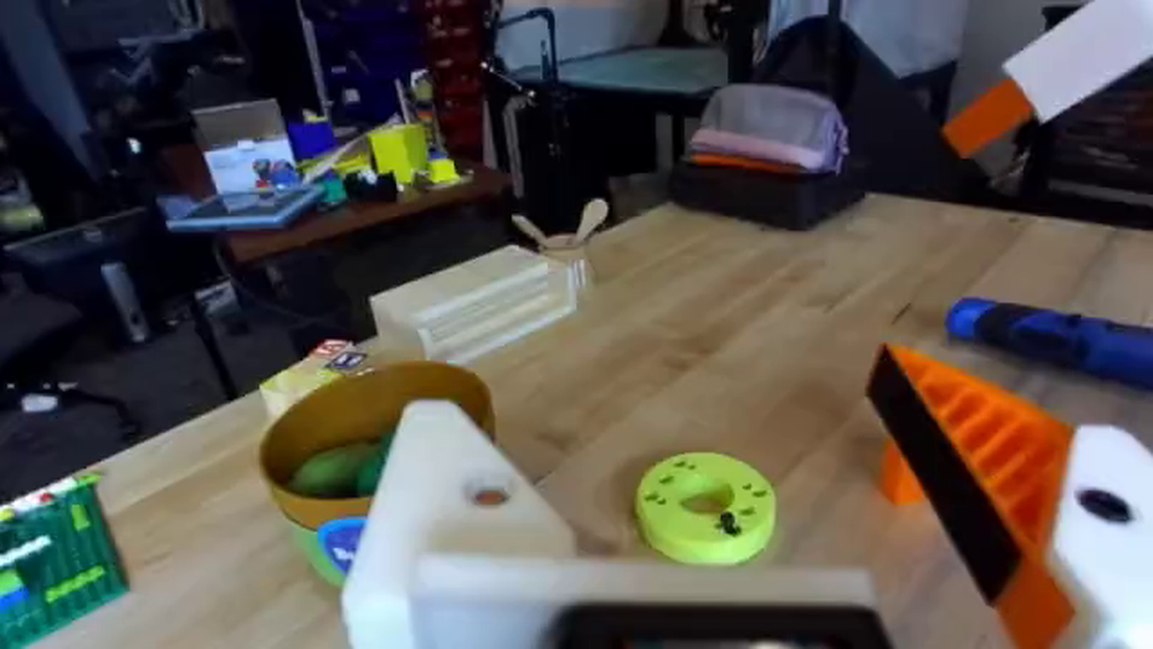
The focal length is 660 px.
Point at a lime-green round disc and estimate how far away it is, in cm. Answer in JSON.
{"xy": [698, 487], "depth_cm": 44.7}
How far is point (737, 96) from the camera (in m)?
0.917
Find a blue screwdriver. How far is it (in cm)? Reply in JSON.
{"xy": [1094, 345], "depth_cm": 51.4}
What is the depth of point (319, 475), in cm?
39.0
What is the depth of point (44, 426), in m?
2.219
